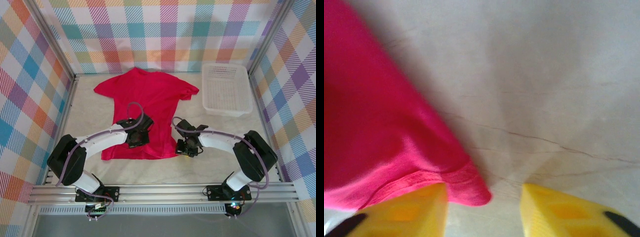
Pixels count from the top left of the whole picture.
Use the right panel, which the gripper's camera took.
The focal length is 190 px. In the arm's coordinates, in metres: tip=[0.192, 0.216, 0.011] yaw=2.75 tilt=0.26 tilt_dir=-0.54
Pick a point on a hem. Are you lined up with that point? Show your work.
Hem: at (468, 185)
Going straight down, the gripper lands at: (482, 192)
Offset right in the image ≈ -0.005 m
Offset up in the image ≈ 0.008 m
Image right, in the arm's axes = (cos(yaw), sin(yaw)) = (cos(2.75), sin(2.75)) = (-0.924, 0.382)
Image up, in the arm's axes = (-sin(yaw), cos(yaw)) = (-0.382, -0.924)
Move = offset right · image right + offset up · image up = -0.005 · (-0.924, 0.382) + 0.008 · (-0.382, -0.924) = (0.002, -0.009) m
Goal = tip + move = (0.192, 0.216) + (0.002, -0.009) = (0.194, 0.207) m
Length of the move = √(0.002² + (-0.009)²) = 0.009 m
Lined up (within 0.02 m)? 0.009 < 0.02, so yes
